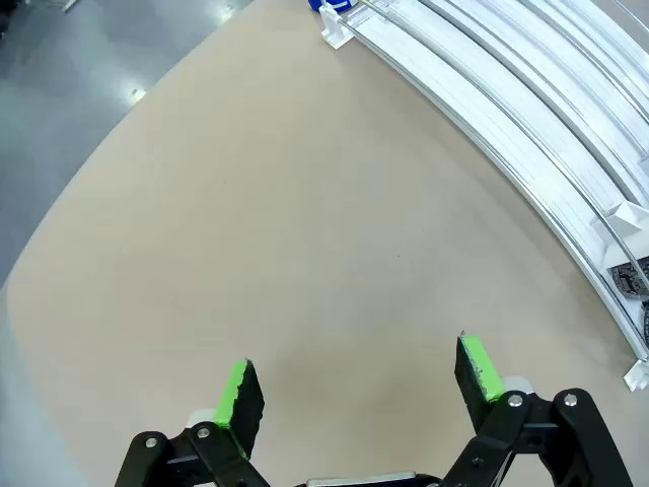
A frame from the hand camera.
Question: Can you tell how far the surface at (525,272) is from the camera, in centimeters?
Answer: About 22.5 cm.

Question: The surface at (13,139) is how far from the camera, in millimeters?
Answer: It's 1656 mm away.

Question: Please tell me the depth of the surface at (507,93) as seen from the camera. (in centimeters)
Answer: About 23.5 cm.

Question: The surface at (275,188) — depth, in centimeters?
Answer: Roughly 26.8 cm from the viewpoint.

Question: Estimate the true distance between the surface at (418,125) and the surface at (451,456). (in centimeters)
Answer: About 24.0 cm.

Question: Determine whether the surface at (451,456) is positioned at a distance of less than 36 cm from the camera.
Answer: yes

